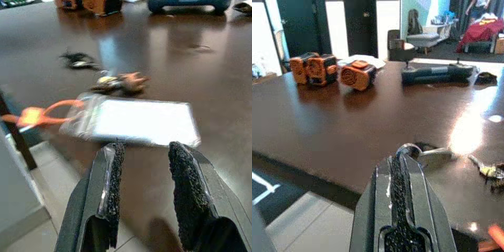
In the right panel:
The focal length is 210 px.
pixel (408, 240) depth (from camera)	6.5 cm.
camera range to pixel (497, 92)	55.5 cm.
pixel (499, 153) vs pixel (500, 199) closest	Pixel (500, 199).
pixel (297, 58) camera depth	69.2 cm.
